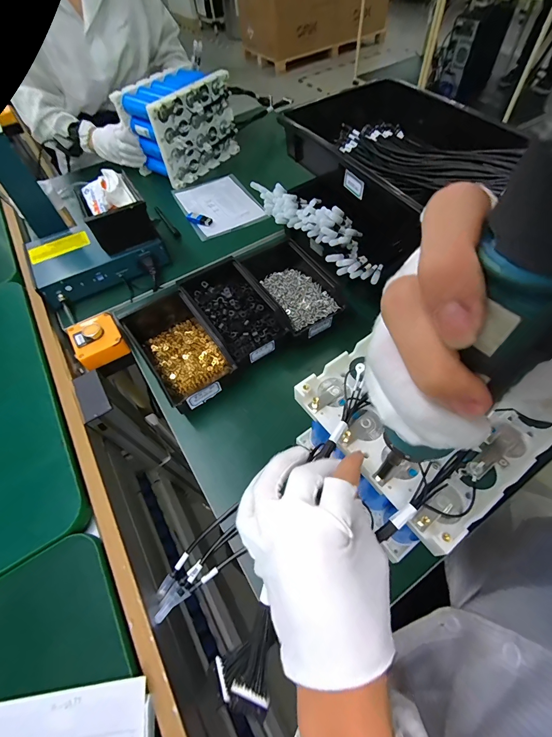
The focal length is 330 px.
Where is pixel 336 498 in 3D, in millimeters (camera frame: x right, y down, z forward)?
(39, 84, 210)

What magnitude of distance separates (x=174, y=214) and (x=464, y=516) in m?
0.796

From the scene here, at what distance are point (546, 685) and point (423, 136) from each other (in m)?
0.906

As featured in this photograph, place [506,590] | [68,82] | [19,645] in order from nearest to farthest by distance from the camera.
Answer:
[506,590]
[19,645]
[68,82]

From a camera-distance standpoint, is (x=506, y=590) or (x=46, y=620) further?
(x=46, y=620)

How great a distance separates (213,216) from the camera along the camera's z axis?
743mm

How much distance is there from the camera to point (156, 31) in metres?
0.884

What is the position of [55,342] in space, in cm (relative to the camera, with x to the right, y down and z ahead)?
(-35.3, -4.1, 52.2)

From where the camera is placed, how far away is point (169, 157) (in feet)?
2.522

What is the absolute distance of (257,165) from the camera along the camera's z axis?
3.443 feet

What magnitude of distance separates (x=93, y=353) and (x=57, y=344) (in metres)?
0.071

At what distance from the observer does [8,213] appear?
705 millimetres

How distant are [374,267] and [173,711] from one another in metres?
0.552

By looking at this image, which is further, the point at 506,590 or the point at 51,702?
the point at 506,590

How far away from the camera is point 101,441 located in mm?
467

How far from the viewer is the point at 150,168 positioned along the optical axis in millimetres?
852

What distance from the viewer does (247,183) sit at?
42.34 inches

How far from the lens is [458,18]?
185.8cm

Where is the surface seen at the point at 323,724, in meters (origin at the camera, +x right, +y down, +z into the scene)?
(0.027, 0.202, 0.185)

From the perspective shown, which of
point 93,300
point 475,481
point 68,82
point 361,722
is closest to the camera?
point 361,722

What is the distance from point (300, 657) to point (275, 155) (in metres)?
1.165

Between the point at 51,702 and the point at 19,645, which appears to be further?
the point at 19,645

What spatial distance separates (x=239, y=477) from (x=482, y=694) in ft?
1.041
